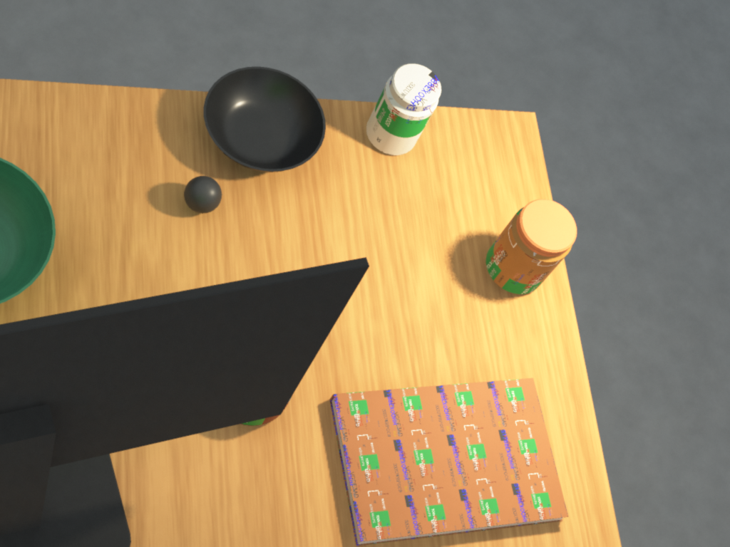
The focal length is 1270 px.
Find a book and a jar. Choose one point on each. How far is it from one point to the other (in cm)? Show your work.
Book: pixel (445, 460), depth ≈ 137.4 cm
Jar: pixel (531, 246), depth ≈ 142.5 cm
Gap across the image ≈ 25.4 cm
Depth gap = 142.5 − 137.4 = 5.1 cm
Straight-line distance = √(gap across the image² + depth gap²) = √(25.4² + 5.1²) = 25.9 cm
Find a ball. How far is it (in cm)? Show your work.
Position in the image: (202, 194)
Edges: (184, 194), (221, 194)
Size in the image = 221 − 184 = 37 px
Real size ≈ 4.1 cm
Depth = focal length × real size / size in the image = 1270 × 4.1 / 37 = 140.7 cm
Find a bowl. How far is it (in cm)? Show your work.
Position in the image: (264, 119)
Edges: (222, 76), (306, 161)
Size in the image = √((306 − 222)² + (161 − 76)²) = 120 px
Real size ≈ 14.3 cm
Depth = focal length × real size / size in the image = 1270 × 14.3 / 120 = 151.3 cm
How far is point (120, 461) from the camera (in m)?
1.29
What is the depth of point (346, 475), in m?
1.35
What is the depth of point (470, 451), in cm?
138.6
